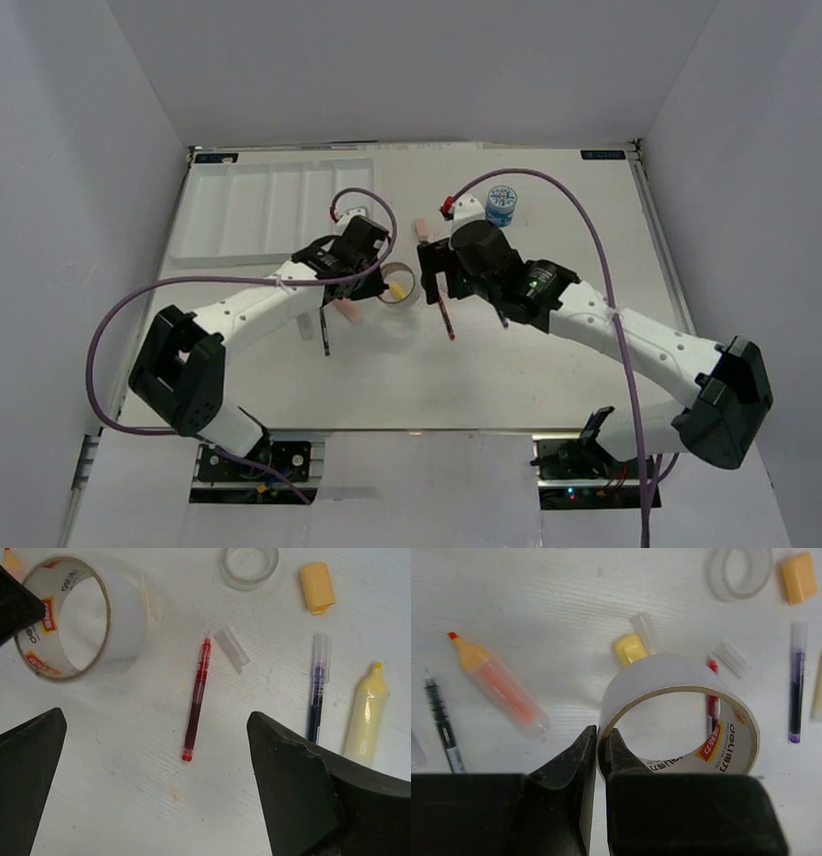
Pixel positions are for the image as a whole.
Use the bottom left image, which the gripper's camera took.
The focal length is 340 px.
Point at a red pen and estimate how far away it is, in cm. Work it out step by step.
Location: (196, 698)
Endpoints: (186, 760), (208, 636)
Span in the image = √((208 − 186)² + (760 − 636)²) = 126 px
Real span ≈ 11.7 cm
Distance from the camera = focal length × real span / span in the image = 340 × 11.7 / 126 = 31.6 cm
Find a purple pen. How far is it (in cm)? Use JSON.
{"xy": [317, 690], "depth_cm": 30.4}
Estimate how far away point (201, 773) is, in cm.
31.9
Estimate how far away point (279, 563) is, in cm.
32.0
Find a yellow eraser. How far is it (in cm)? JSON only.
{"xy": [317, 586], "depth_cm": 29.9}
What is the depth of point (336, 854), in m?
0.073
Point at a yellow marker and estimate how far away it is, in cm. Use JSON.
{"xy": [367, 711], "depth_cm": 29.5}
